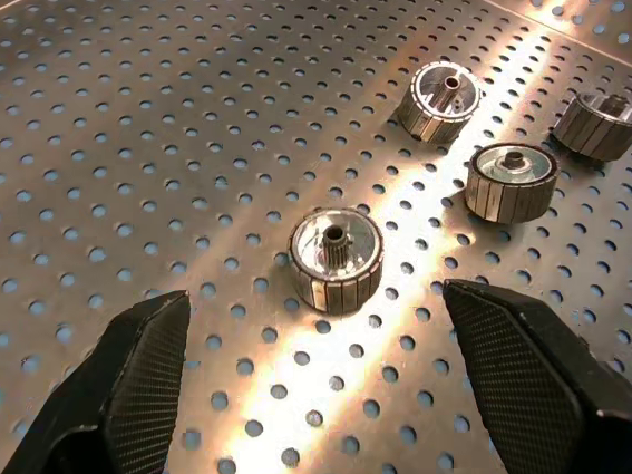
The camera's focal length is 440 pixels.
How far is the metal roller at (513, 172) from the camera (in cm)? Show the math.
Physical size ≈ 4.4 cm
Opposite edges: (508, 223), (516, 144)
Size in pixels = sqrt((516 - 508)^2 + (223 - 144)^2) = 79 px
Depth = focal length * physical size / size in pixels = 440 * 4.4 / 79 = 24.5 cm
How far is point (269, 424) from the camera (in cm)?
18.3
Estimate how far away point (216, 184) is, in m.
0.24
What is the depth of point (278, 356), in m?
0.20
